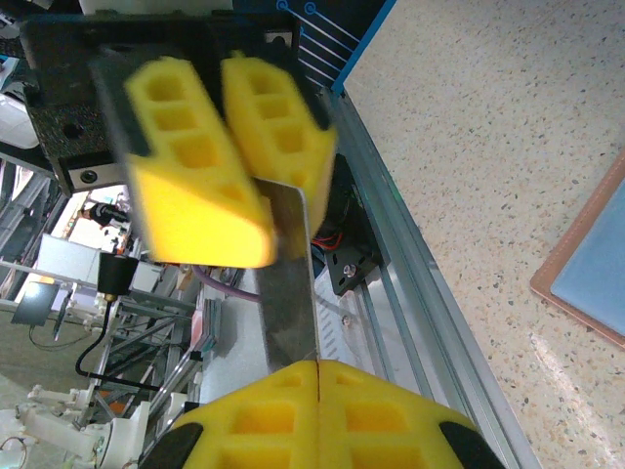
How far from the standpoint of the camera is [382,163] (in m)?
0.432

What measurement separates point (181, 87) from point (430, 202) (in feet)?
0.898

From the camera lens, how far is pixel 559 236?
23.1 centimetres

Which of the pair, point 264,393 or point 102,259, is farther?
point 102,259

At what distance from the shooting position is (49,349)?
119.18 inches

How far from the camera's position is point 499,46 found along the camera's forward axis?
329mm

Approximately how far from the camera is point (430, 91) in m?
0.395

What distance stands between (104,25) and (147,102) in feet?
0.127

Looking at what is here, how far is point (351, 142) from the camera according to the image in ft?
1.693

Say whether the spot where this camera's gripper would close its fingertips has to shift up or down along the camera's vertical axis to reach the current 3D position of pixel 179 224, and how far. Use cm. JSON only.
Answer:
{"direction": "up", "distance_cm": 3.8}

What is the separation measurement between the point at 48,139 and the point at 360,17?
60.1 centimetres

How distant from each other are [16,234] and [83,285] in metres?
1.304

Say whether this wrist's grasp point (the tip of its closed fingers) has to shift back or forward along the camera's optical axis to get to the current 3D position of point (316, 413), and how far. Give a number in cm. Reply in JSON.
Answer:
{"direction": "back", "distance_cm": 2.8}

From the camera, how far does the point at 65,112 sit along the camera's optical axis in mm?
126

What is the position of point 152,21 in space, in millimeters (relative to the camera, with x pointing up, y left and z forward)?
(69, 52, 121)

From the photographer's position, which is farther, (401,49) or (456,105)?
(401,49)

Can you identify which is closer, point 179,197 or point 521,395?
point 179,197

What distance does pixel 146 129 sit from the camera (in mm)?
95

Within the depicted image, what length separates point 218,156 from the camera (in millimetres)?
97

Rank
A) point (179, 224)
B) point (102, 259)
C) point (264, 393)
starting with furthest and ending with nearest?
point (102, 259) > point (179, 224) > point (264, 393)

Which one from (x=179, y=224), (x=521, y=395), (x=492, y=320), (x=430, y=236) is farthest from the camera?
(x=430, y=236)

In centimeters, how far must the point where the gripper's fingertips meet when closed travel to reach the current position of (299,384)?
1.6

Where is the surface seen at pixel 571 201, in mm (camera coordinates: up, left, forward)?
(22, -157, 231)

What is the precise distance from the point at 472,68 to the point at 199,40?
30.1 cm

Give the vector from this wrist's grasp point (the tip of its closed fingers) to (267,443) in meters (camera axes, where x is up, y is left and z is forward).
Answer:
(0.004, 0.009, -0.035)

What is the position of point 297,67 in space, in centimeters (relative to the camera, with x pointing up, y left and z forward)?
(5.7, 0.5, 12.6)

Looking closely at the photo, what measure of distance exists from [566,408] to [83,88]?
0.855 ft
